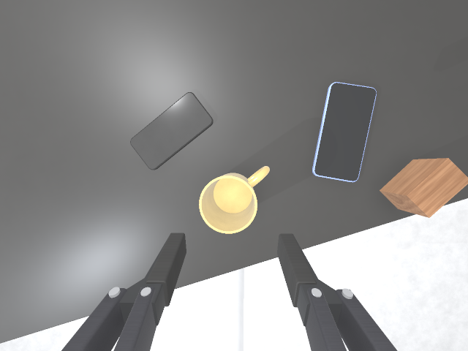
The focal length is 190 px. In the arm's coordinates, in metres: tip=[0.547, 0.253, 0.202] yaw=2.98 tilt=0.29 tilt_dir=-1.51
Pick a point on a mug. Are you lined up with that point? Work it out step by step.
Mug: pixel (230, 201)
Where the gripper would land: (239, 198)
Error right in the picture ≈ -0.016 m
Error up in the picture ≈ -0.006 m
Picture right, in the arm's axes = (cos(yaw), sin(yaw)) = (cos(2.98), sin(2.98)) = (-0.987, 0.161)
Picture up, in the arm's axes = (-sin(yaw), cos(yaw)) = (-0.161, -0.987)
Move = error right × picture right + error up × picture up = -0.016 × (-0.987, 0.161) + (-0.006) × (-0.161, -0.987) = (0.017, 0.003) m
Target = tip + move = (0.547, 0.253) + (0.017, 0.003) = (0.564, 0.256) m
Length of the move = √(0.017² + 0.003²) = 0.017 m
Lined up (within 0.02 m)? 0.017 < 0.02, so yes
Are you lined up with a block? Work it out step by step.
Block: pixel (425, 186)
Where the gripper would land: (239, 198)
Error right in the picture ≈ 0.262 m
Error up in the picture ≈ 0.034 m
Picture right, in the arm's axes = (cos(yaw), sin(yaw)) = (cos(2.98), sin(2.98)) = (-0.987, 0.161)
Picture up, in the arm's axes = (-sin(yaw), cos(yaw)) = (-0.161, -0.987)
Move = error right × picture right + error up × picture up = 0.262 × (-0.987, 0.161) + 0.034 × (-0.161, -0.987) = (-0.264, 0.009) m
Target = tip + move = (0.547, 0.253) + (-0.264, 0.009) = (0.283, 0.262) m
Length of the move = √((-0.264)² + 0.009²) = 0.264 m
Lined up (within 0.02 m)? 0.264 ≥ 0.02, so no
